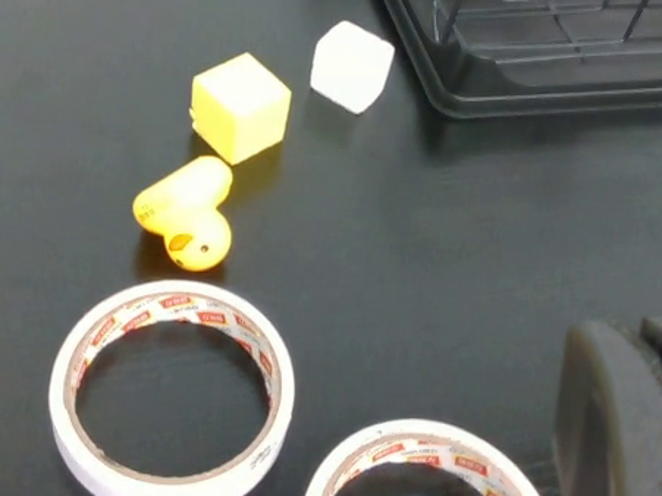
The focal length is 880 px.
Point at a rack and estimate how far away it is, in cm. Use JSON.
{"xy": [518, 24], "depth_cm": 56.3}
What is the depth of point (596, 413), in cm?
9.5
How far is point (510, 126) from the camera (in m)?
0.508
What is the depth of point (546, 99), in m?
0.516
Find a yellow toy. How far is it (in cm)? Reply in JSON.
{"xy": [176, 207], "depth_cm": 39.4}
